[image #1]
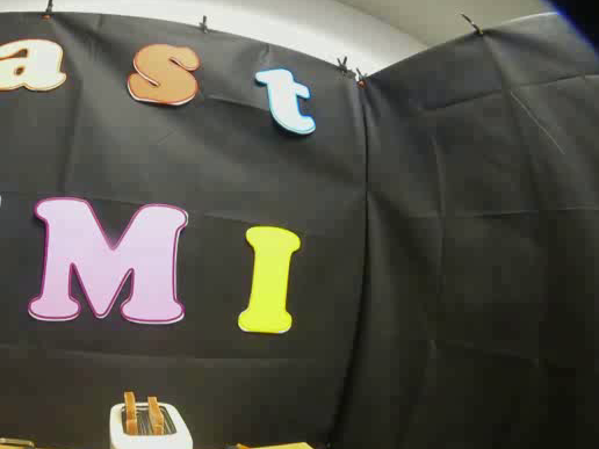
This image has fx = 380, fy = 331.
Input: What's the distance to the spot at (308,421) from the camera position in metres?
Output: 0.920m
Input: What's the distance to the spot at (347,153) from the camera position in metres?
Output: 1.190m
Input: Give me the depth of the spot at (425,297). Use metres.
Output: 1.025m
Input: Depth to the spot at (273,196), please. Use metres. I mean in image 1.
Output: 0.990m
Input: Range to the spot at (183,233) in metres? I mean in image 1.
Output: 0.829m
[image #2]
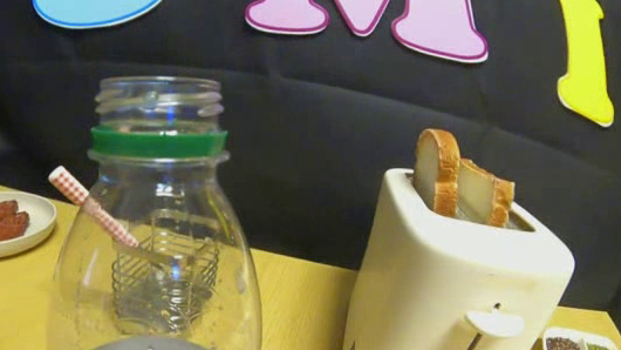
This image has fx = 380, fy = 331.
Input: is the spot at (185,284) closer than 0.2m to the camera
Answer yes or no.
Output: Yes
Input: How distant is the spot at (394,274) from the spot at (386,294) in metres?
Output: 0.015m
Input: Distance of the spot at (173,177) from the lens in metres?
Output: 0.084m
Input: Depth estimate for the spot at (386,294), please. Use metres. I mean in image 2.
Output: 0.219m
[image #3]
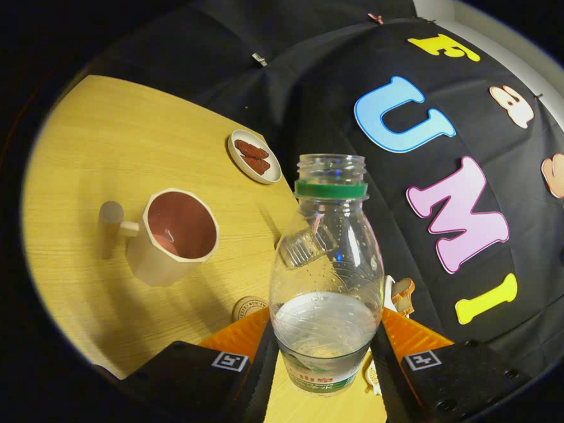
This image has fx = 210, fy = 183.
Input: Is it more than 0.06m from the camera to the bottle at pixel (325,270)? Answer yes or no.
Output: Yes
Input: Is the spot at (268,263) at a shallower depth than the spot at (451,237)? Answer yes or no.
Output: Yes
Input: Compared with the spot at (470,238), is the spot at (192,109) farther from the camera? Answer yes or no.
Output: Yes
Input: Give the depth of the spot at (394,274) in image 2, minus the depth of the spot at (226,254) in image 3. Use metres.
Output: -0.127m
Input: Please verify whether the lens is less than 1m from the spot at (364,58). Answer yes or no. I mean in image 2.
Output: Yes
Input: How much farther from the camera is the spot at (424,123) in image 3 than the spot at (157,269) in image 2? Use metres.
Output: 0.413m
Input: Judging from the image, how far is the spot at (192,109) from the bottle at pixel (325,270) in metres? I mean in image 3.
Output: 0.694m
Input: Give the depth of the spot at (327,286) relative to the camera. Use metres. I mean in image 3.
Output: 0.084m
